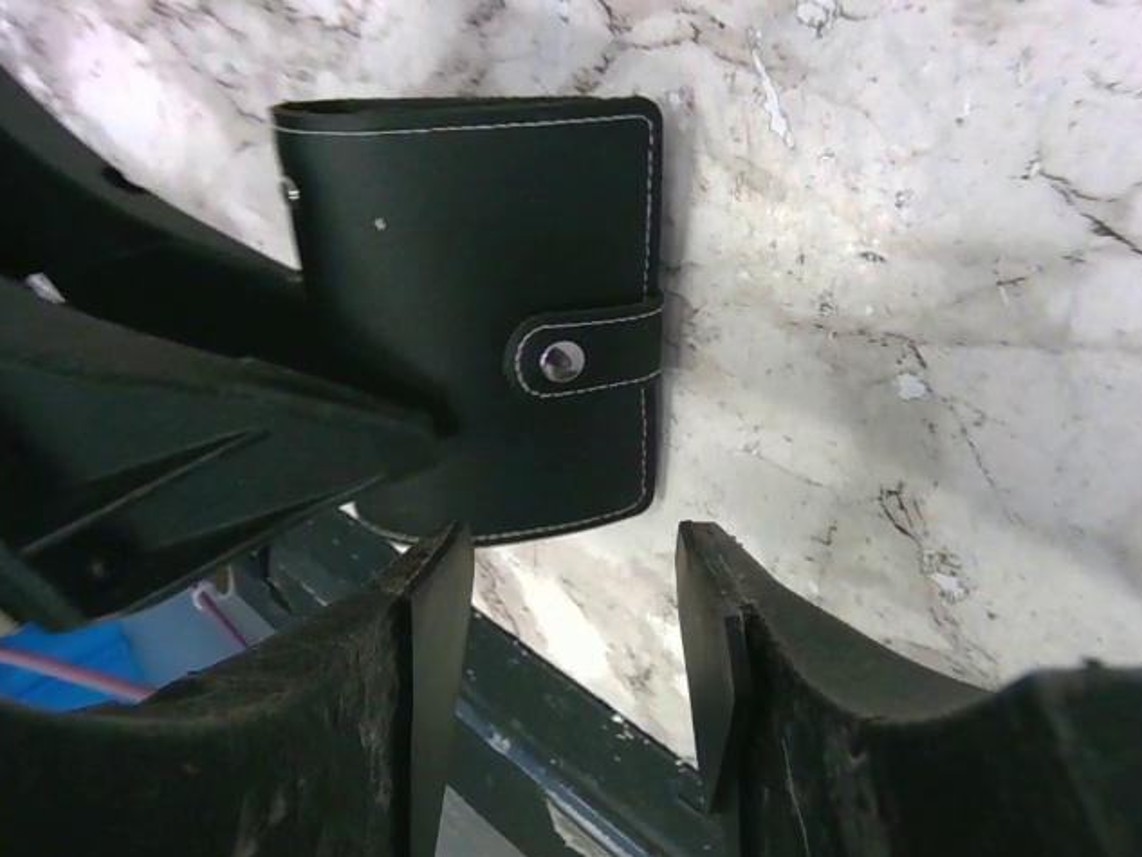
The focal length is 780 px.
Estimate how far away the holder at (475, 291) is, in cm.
17.0
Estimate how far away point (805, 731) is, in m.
0.062
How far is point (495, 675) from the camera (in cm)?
31.2
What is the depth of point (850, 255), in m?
0.155
